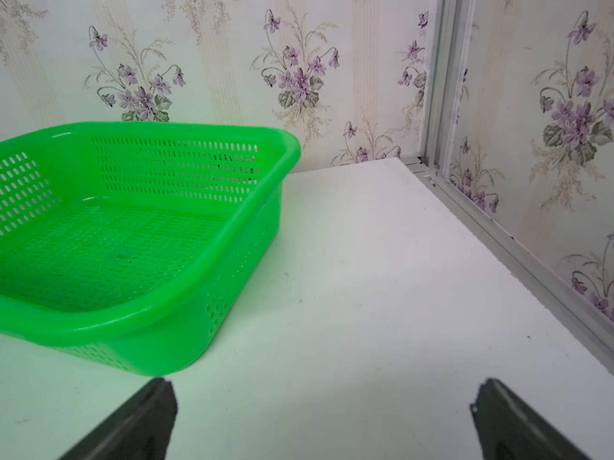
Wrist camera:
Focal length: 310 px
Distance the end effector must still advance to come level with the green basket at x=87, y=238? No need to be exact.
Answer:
~257 millimetres
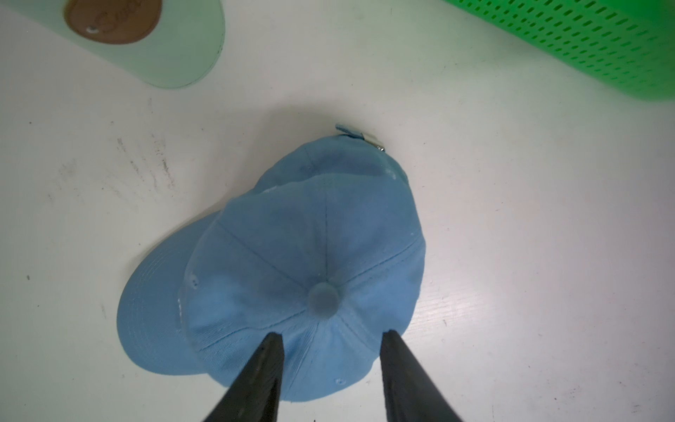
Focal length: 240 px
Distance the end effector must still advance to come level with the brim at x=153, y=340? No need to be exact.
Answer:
~96 millimetres
